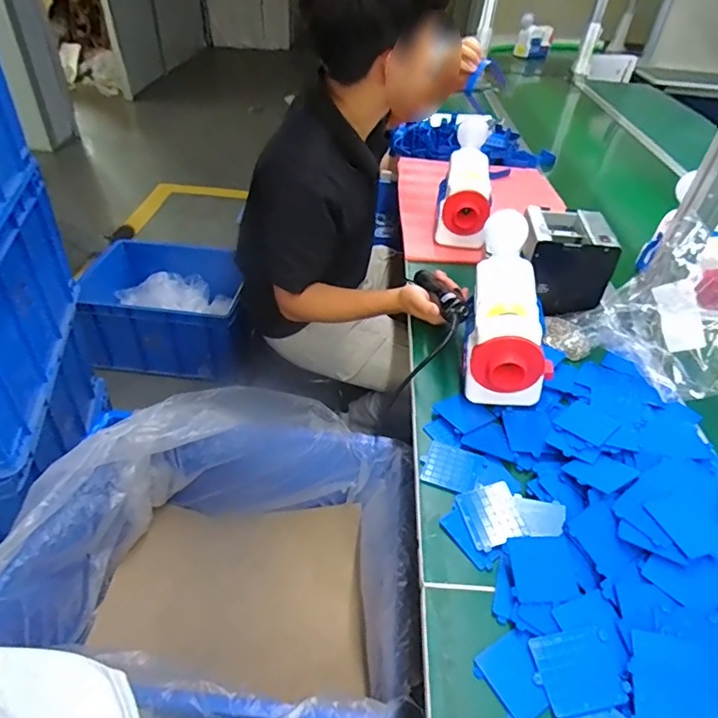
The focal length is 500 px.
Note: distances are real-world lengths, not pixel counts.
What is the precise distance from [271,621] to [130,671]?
1.019ft

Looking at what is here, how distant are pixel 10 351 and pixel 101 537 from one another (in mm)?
313

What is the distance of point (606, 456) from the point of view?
23.08 inches

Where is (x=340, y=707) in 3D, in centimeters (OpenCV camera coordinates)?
(-2.1, 38.3, 55.3)

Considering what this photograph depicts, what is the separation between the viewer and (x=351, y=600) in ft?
2.799

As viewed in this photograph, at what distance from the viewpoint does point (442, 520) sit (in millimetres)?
552

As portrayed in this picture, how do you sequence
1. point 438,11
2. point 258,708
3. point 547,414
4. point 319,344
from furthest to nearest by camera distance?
1. point 319,344
2. point 438,11
3. point 547,414
4. point 258,708

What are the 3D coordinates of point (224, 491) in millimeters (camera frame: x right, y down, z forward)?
(-250, 246, 933)

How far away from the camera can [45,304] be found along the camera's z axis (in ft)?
2.847

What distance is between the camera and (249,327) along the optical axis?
125.0 centimetres

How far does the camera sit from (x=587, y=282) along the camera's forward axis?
2.573ft

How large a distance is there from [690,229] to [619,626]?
488mm

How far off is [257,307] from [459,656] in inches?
35.16

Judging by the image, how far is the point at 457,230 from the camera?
921mm

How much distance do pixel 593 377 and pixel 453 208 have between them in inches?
15.15

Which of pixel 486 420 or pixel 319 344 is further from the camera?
pixel 319 344

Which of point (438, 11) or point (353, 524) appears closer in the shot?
point (438, 11)

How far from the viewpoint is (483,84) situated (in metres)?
1.863

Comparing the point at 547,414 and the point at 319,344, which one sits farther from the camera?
the point at 319,344

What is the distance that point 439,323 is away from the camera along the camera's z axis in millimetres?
751

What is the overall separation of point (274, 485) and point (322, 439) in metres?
0.155

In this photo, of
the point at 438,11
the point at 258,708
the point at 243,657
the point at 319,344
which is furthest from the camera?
the point at 319,344

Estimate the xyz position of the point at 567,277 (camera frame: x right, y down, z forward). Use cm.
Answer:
(32.6, -12.7, 78.9)
